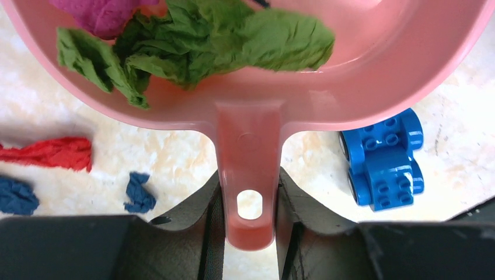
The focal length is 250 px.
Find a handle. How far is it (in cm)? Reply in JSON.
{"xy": [248, 144], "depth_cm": 10.2}
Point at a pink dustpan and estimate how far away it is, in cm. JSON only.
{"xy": [406, 39], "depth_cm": 9.5}
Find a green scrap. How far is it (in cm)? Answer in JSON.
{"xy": [212, 38], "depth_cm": 9.0}
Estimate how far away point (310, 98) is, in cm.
10.5
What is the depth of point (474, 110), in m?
0.206
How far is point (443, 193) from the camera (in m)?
0.250
